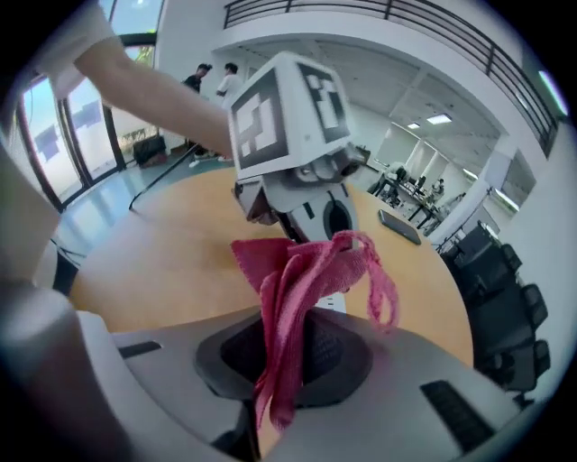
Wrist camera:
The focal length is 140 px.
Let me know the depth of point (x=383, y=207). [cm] Looks like 45.5 centimetres.
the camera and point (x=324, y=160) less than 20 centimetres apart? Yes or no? Yes
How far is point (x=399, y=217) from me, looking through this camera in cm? The camera is 44.0 centimetres from point (x=399, y=217).
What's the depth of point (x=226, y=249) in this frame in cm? That's 22.7 centimetres.
